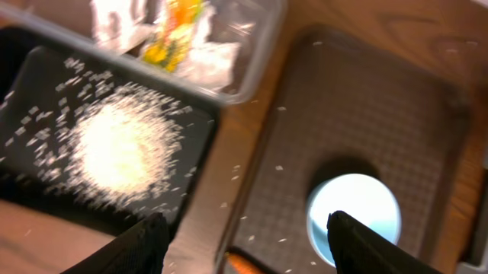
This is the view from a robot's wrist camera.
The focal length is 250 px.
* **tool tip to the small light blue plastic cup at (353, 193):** 302 mm
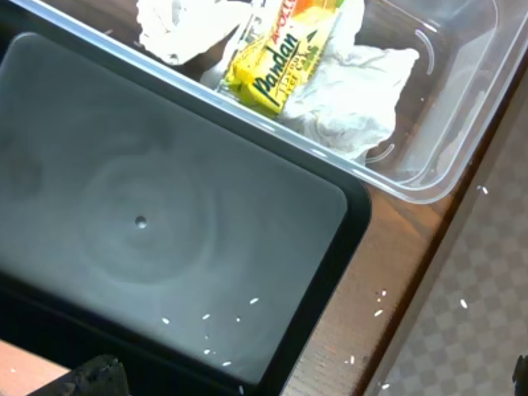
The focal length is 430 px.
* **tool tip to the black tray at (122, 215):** 245 mm
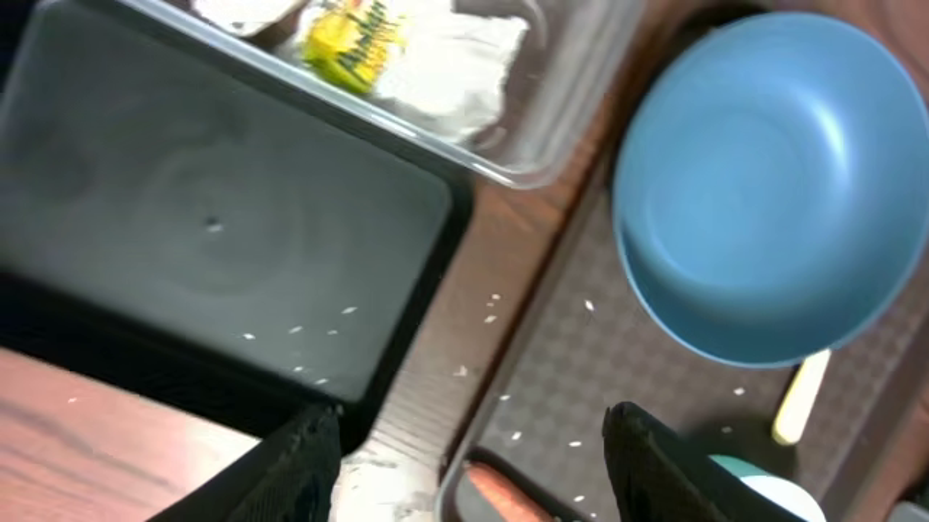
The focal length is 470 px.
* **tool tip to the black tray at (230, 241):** 241 mm
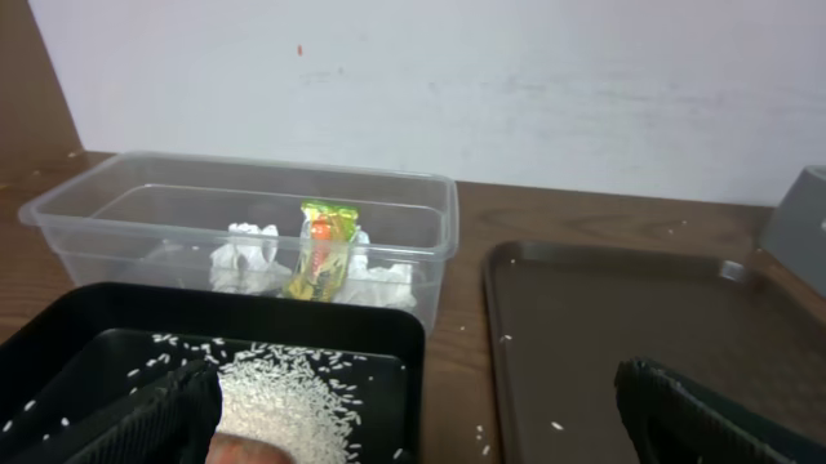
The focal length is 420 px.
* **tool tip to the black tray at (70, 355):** 339 mm
